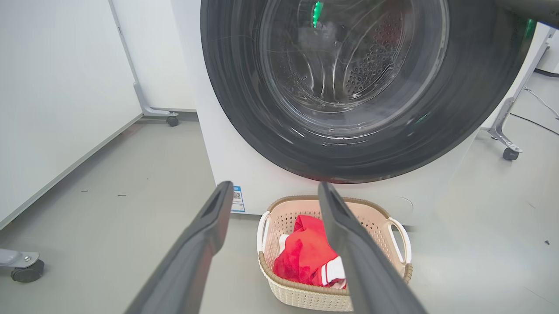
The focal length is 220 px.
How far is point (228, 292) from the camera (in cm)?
45.2
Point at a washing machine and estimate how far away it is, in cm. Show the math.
Position in the image: (350, 88)
Opposite edges: (197, 112), (491, 112)
Apparent span = 491 − 197 = 294 px
Actual span ≈ 51.6 cm
Depth = focal length × actual span / apparent span = 220 × 51.6 / 294 = 38.6 cm
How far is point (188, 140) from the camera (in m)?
1.02
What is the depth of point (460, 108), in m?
0.33
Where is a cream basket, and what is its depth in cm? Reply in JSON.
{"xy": [298, 295], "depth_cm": 33.6}
